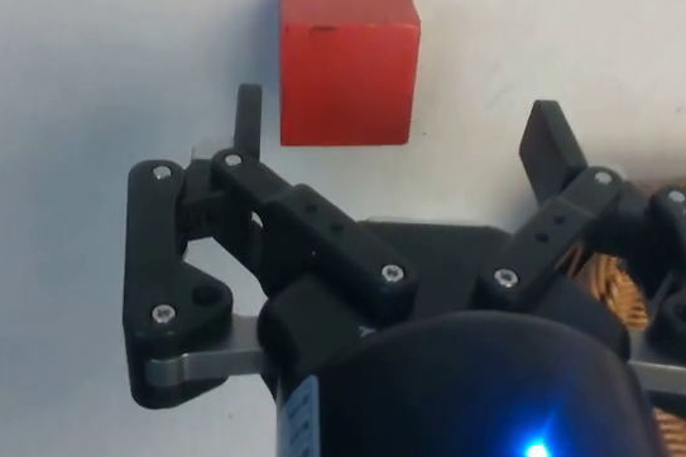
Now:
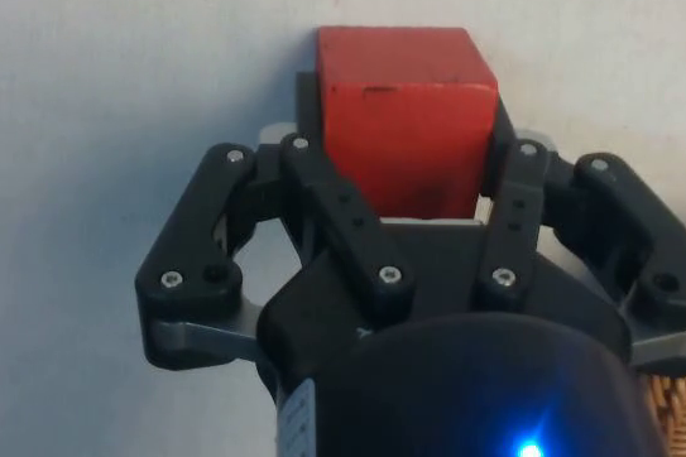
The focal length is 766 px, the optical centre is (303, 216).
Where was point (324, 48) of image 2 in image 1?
out of view
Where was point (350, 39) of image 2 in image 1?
out of view
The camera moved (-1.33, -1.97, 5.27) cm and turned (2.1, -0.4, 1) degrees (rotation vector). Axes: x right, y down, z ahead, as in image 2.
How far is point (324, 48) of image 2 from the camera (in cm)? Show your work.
Match in image 1: out of view, so can't triangulate
Depth by eye ≈ 24.0 cm
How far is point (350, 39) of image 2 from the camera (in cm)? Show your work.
Match in image 1: out of view, so can't triangulate
Depth by eye ≈ 24.8 cm
